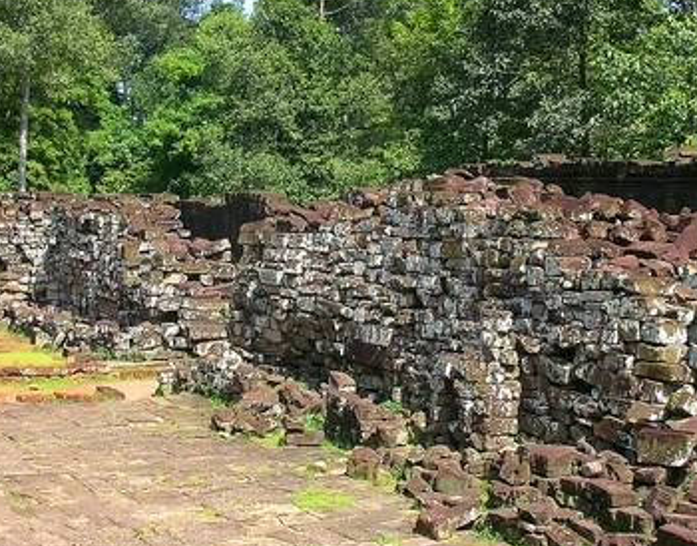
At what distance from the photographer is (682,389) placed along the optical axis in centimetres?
813

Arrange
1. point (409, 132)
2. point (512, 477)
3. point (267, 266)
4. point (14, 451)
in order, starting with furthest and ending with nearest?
point (409, 132) > point (267, 266) > point (14, 451) > point (512, 477)

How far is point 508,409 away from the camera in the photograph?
9.59 meters

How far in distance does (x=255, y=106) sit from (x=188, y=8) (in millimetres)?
21704

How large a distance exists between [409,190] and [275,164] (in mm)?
15477

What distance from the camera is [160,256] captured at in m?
16.1

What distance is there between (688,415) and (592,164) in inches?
223

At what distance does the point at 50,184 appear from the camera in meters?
32.3

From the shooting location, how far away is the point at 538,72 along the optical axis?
20924 millimetres

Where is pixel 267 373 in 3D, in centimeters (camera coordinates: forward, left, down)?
(1279, 93, 115)

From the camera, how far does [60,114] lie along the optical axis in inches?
1279

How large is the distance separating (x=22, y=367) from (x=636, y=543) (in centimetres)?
982

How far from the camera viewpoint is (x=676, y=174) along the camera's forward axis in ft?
38.6

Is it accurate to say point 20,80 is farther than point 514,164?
Yes

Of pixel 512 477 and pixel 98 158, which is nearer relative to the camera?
pixel 512 477

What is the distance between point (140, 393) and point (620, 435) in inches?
274

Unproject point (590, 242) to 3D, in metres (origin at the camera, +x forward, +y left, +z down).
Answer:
(9.57, -2.06, -0.26)

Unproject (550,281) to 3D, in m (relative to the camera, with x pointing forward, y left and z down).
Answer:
(9.54, -1.72, 0.08)

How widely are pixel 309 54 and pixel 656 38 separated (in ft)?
46.8

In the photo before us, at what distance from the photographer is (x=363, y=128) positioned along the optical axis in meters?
29.5

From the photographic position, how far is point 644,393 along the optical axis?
327 inches

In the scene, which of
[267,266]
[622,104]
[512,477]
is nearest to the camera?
[512,477]

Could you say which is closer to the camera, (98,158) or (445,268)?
(445,268)
